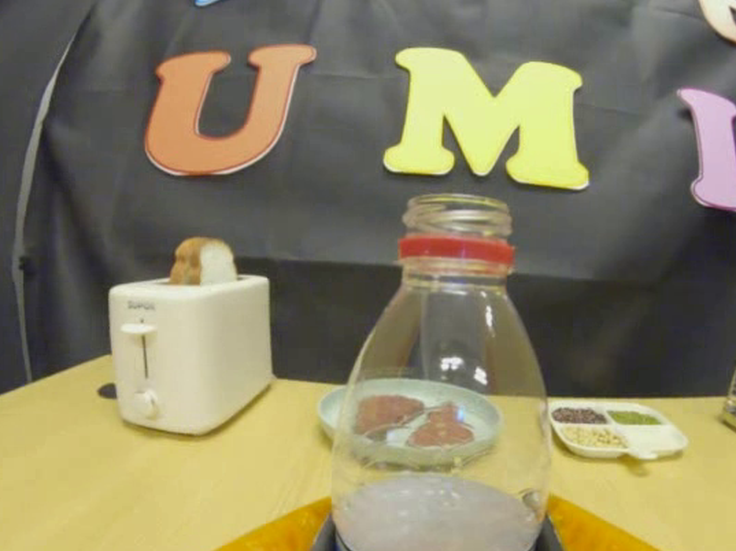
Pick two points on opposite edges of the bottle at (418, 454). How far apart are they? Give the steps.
True size ≈ 5.6 cm
Edge pixels: (334, 451), (549, 461)
Size in the image = √((549 - 334)² + (461 - 451)²) = 215 px
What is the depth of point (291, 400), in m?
0.529
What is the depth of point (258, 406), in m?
0.496
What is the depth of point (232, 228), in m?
0.641
